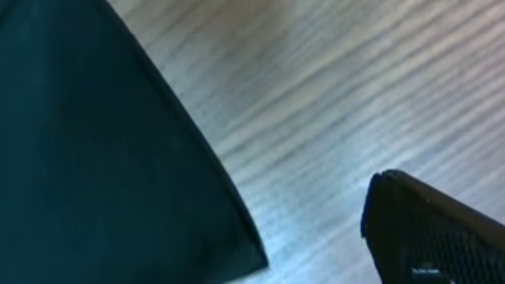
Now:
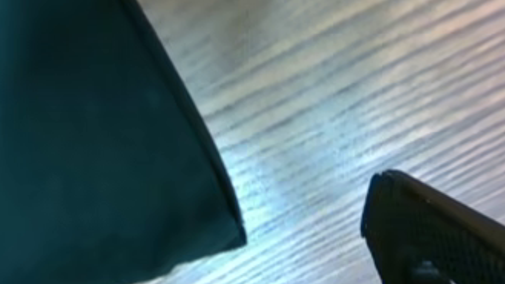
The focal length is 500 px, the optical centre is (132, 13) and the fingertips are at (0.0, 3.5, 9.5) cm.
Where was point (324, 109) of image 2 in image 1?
[320, 142]
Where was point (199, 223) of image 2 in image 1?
[226, 250]
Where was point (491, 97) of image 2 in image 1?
[459, 120]
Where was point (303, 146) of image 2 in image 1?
[306, 176]
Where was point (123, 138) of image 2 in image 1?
[154, 181]
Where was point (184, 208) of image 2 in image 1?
[212, 237]
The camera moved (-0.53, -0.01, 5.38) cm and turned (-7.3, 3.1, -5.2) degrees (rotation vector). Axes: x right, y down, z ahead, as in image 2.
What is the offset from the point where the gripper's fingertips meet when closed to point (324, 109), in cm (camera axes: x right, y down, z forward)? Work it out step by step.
Match in image 1: (320, 142)
Lens distortion: small
Corrected for the turn = (320, 142) rotated by (7.3, -3.1, 5.2) degrees = (276, 89)
Parallax in x = 276 - 324 = -48 px
Pixels from centre = 276 - 132 = 144 px
Depth = (focal length * move right - pixels from centre * move ahead) / parallax = (500 * (-0.53) - 144 * 5.38) / (-48) = (-265 - 774.72) / (-48) = -1039.72 / (-48) = 21.7 cm
Right of the camera = (x - centre x) * depth / focal length = (324 - 132) * 21.7 / 500 = 8.3 cm
Down from the camera = (y - centre y) * depth / focal length = (109 - 13) * 21.7 / 500 = 4.2 cm
Offset = (right, down, depth) - fingertips = (8.3, 4.2, 21.7) - (0.0, 3.5, 9.5) = (8.3, 0.7, 12.2) cm
Would the fingertips close on that exact spot? no
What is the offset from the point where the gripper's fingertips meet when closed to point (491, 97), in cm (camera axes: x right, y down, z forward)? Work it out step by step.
Match in image 1: (459, 120)
Lens distortion: small
Corrected for the turn = (459, 120) rotated by (7.3, -3.1, 5.2) degrees = (408, 79)
Parallax in x = 408 - 491 = -83 px
Pixels from centre = 408 - 132 = 276 px
Depth = (focal length * move right - pixels from centre * move ahead) / parallax = (500 * (-0.53) - 276 * 5.38) / (-83) = (-265 - 1484.88) / (-83) = -1749.88 / (-83) = 21.1 cm
Right of the camera: about 15.4 cm
Down from the camera: about 3.6 cm
Offset = (right, down, depth) - fingertips = (15.4, 3.6, 21.1) - (0.0, 3.5, 9.5) = (15.4, 0.1, 11.6) cm
Would the fingertips close on that exact spot? no
